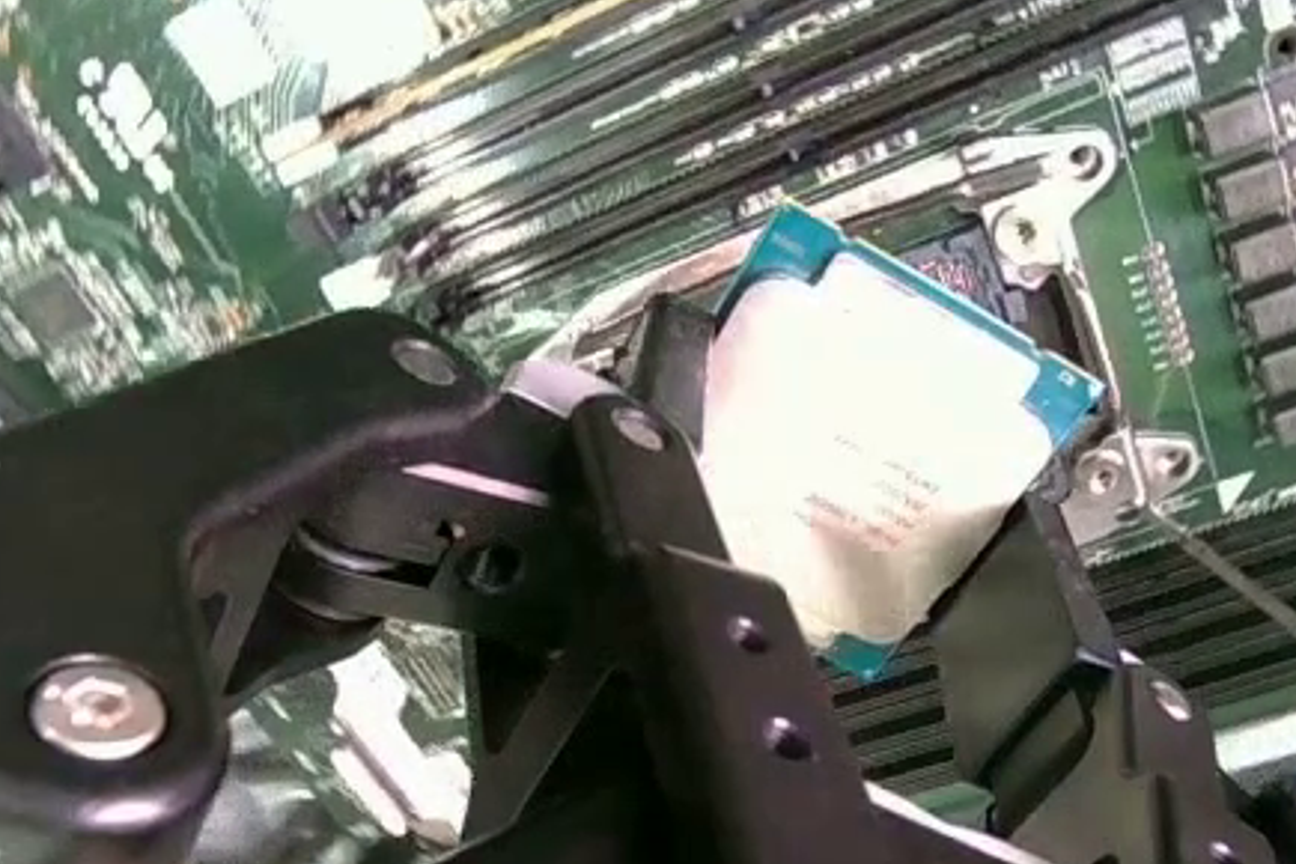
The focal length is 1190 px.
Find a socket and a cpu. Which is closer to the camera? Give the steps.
Socket: at (1059, 201), depth ≈ 18.3 cm
Cpu: at (886, 430), depth ≈ 14.2 cm
Comparison: 14.2 < 18.3
Closer to the camera: cpu
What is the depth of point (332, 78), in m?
0.181
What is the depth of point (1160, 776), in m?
0.103
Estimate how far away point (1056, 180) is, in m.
0.182
